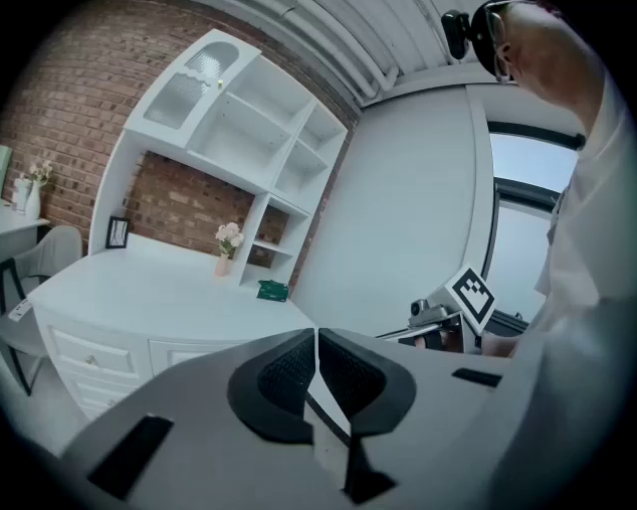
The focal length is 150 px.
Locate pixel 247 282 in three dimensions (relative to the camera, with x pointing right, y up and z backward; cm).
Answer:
(-41.9, -16.1, -84.3)

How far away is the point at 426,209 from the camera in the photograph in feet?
2.431

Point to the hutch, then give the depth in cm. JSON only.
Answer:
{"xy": [262, 148], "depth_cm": 79.0}

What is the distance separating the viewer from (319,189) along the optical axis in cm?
88.1

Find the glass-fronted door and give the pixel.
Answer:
(187, 88)

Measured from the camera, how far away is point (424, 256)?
0.713 metres

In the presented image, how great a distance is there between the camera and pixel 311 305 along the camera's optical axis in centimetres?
116.8

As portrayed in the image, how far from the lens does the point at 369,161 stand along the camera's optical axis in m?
1.080

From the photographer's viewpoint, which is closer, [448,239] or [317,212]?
[448,239]

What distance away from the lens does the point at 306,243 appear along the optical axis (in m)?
1.318

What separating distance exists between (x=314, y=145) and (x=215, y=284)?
3.708 ft

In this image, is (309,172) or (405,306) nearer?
(405,306)

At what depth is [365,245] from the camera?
0.971 m

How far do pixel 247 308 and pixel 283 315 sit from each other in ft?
0.539

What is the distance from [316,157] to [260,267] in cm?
78.5

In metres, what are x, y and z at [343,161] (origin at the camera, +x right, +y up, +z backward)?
(0.232, 0.880, -1.285)

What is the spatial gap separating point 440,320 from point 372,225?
35.70 inches

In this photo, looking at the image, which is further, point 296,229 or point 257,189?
point 296,229

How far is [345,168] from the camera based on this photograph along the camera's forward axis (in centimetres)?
125.0
